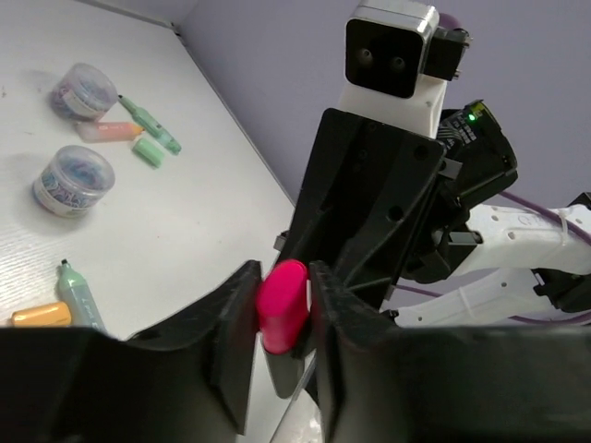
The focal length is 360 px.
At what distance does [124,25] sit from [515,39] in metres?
0.704

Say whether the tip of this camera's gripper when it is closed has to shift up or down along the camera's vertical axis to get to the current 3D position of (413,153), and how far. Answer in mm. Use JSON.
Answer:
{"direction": "up", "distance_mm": 52}

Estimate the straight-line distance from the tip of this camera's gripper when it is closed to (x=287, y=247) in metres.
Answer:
0.024

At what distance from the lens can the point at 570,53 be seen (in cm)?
61.4

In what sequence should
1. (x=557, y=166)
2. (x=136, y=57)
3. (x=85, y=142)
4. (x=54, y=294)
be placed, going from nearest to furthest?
1. (x=54, y=294)
2. (x=85, y=142)
3. (x=136, y=57)
4. (x=557, y=166)

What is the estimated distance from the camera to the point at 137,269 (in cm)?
41.2

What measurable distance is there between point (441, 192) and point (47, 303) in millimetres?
347

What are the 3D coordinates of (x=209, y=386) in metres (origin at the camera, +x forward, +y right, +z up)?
(0.068, -0.017, -0.030)

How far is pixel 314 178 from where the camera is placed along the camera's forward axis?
18.5 cm

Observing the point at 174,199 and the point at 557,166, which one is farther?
the point at 557,166

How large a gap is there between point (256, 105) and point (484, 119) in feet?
2.236

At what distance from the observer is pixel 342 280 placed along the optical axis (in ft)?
0.531

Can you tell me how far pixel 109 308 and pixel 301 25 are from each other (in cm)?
67.3

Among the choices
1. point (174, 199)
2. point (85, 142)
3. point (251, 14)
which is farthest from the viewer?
point (251, 14)

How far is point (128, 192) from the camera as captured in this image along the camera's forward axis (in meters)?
0.460

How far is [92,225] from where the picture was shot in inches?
15.61

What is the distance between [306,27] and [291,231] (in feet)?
2.350

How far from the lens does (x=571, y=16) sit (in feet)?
1.971

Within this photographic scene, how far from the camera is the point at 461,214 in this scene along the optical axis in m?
0.277

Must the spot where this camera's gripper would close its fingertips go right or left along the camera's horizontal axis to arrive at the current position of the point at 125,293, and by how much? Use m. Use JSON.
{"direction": "left", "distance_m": 0.180}

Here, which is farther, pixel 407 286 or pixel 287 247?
pixel 407 286

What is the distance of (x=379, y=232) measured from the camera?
0.559 ft

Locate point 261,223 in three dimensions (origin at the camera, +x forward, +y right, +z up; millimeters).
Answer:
(669, -67, 5)

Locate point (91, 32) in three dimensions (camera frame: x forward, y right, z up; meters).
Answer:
(0.565, -0.326, 0.307)

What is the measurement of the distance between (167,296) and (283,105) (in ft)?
1.796

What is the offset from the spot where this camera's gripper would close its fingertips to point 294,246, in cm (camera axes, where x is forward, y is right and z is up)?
(2.2, 0.4, 0.7)
